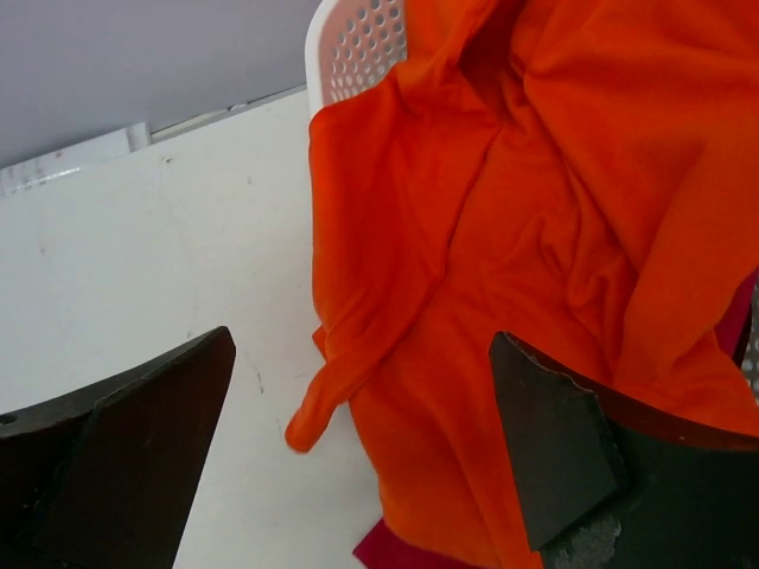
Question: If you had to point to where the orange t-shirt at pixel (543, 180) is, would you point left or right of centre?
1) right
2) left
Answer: 1) right

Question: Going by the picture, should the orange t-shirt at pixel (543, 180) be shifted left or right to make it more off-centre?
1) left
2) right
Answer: 2) right

